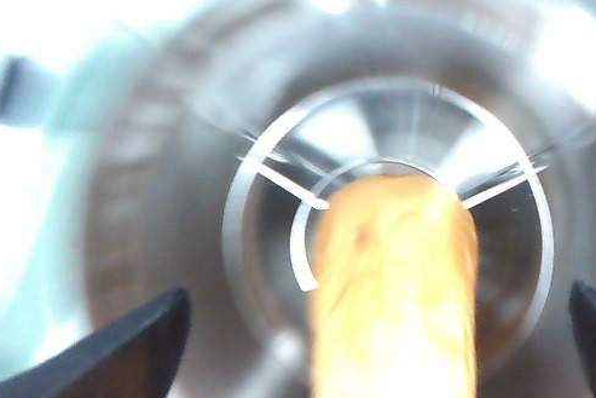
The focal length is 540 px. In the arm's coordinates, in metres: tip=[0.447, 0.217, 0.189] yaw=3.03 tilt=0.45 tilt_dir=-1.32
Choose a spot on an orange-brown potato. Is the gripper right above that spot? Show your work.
Orange-brown potato: pixel (394, 321)
Spot straight below the gripper: (391, 294)
Offset right in the image: about 0.002 m
Offset up in the image: about -0.006 m
Image right, in the arm's axes = (cos(yaw), sin(yaw)) = (cos(3.03), sin(3.03)) = (-0.994, 0.111)
Image up, in the arm's axes = (-sin(yaw), cos(yaw)) = (-0.111, -0.994)
Move = offset right * image right + offset up * image up = 0.002 * (-0.994, 0.111) + (-0.006) * (-0.111, -0.994) = (-0.001, 0.006) m
Goal = tip + move = (0.447, 0.217) + (-0.001, 0.006) = (0.446, 0.223) m
Length of the move = sqrt((-0.001)^2 + 0.006^2) = 0.006 m
Lined up (within 0.02 m)? 0.006 < 0.02, so yes
